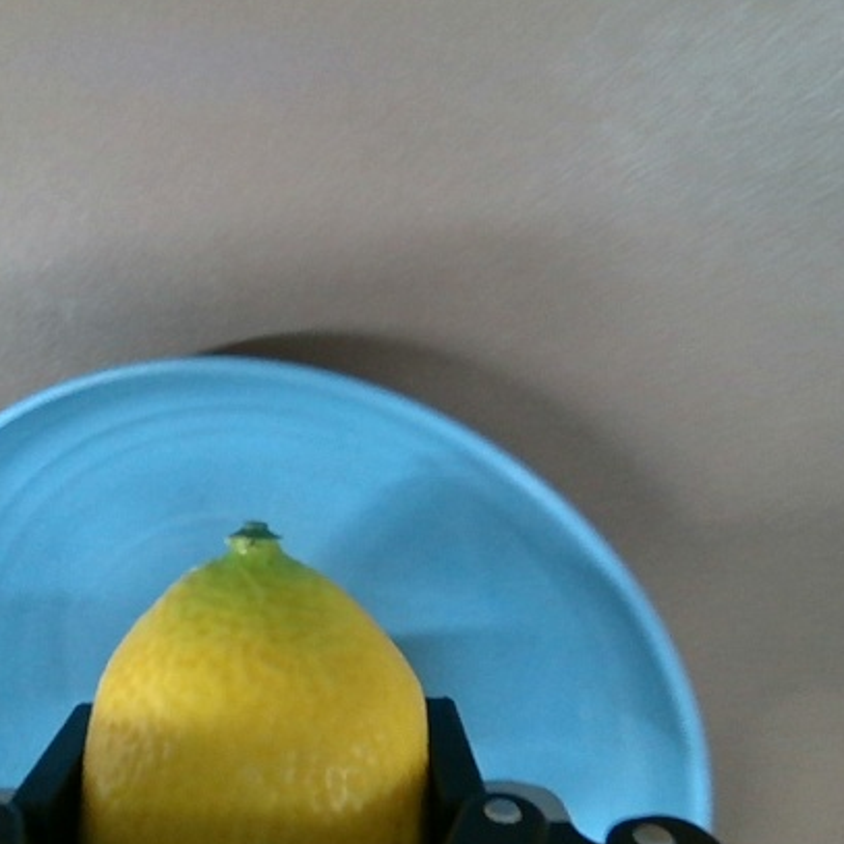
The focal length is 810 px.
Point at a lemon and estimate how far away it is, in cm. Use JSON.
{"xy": [256, 757], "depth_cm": 12.0}
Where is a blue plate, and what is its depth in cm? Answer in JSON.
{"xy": [113, 482], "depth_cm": 19.5}
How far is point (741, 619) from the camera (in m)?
0.179
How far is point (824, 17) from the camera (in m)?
0.150
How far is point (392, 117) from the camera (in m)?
0.172
